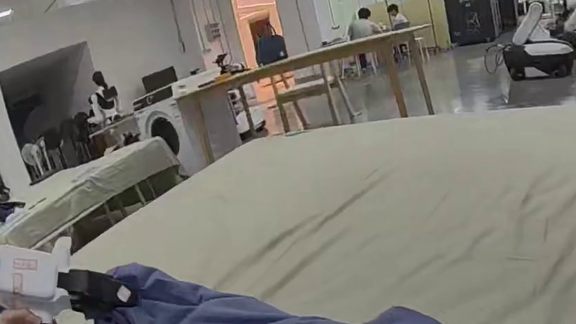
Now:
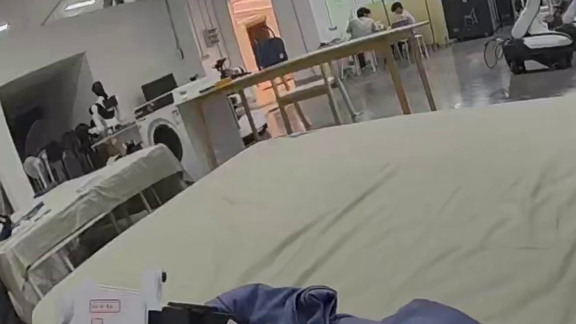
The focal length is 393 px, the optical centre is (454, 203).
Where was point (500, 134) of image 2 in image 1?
[493, 141]
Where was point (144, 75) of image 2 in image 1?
[144, 67]
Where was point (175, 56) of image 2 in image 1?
[176, 49]
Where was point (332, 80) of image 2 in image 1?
[332, 79]
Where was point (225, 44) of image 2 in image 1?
[227, 39]
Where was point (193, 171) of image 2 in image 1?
[189, 165]
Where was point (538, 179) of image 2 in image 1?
[528, 188]
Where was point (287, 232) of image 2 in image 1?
[276, 231]
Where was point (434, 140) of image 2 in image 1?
[427, 145]
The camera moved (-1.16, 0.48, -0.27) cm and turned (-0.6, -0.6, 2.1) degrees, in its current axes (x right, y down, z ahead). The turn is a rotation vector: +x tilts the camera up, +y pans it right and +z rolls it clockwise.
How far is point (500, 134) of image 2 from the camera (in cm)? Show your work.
Same point in image 1: (493, 141)
Lens distortion: small
Without the rotation = (493, 141) rotated by (0.6, 0.6, -2.1) degrees = (495, 135)
Shift in x = 495 - 500 = -5 px, too small to triangulate
Depth ≈ 96.2 cm
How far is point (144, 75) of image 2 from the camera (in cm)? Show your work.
Same point in image 1: (144, 67)
Lens distortion: too large to triangulate
Depth ≈ 569.8 cm
